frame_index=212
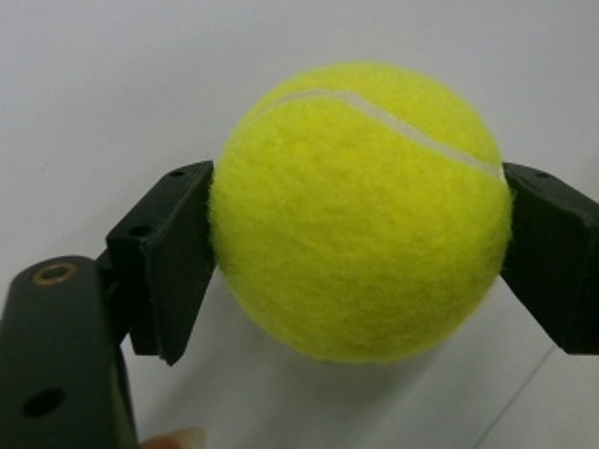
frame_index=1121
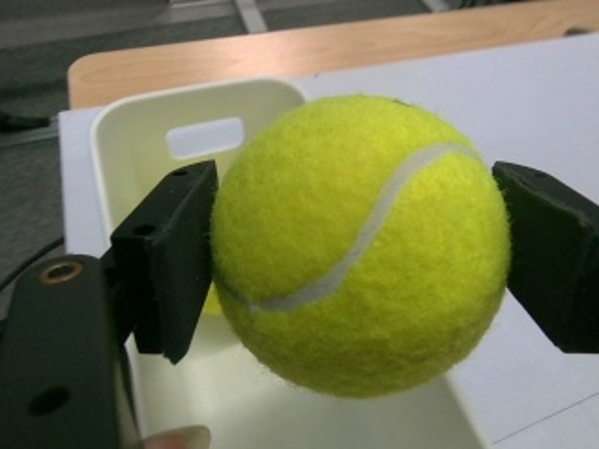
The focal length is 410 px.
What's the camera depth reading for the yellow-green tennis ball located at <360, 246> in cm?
7.4 centimeters
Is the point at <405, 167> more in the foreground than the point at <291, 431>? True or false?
True
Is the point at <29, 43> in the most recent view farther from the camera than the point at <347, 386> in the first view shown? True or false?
True
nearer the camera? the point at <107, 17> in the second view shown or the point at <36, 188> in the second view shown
The point at <36, 188> in the second view shown
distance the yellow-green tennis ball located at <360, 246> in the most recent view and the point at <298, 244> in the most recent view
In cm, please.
1.2 centimeters
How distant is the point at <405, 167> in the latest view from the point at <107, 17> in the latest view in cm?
183.4 centimeters
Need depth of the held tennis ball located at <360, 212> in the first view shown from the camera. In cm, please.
7.5 centimeters
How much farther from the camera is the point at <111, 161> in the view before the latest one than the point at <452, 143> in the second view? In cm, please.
5.1 centimeters
